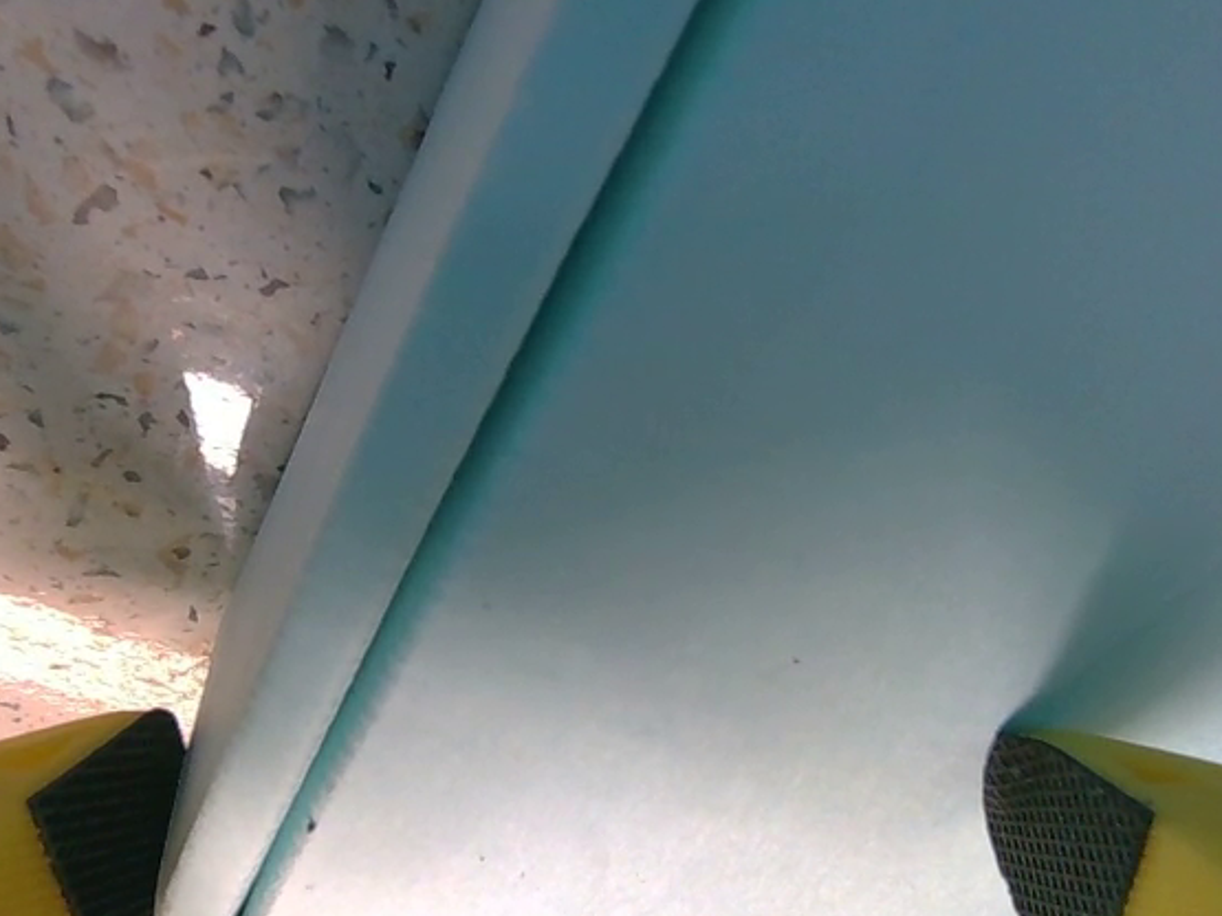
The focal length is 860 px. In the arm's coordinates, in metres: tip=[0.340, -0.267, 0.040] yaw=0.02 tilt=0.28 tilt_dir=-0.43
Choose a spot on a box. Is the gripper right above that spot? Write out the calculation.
Box: at (751, 470)
Going straight down, the gripper lands at: (586, 760)
Error right in the picture ≈ 0.011 m
Error up in the picture ≈ 0.043 m
Picture right, in the arm's axes = (cos(yaw), sin(yaw)) = (cos(0.02), sin(0.02)) = (1.000, 0.020)
Picture up, in the arm's axes = (-sin(yaw), cos(yaw)) = (-0.020, 1.000)
Move = error right × picture right + error up × picture up = 0.011 × (1.000, 0.020) + 0.043 × (-0.020, 1.000) = (0.010, 0.043) m
New position = tip + move = (0.340, -0.267) + (0.010, 0.043) = (0.350, -0.224) m
Distance to move = √(0.010² + 0.043²) = 0.044 m
Lined up (within 0.02 m)? 0.044 ≥ 0.02, so no
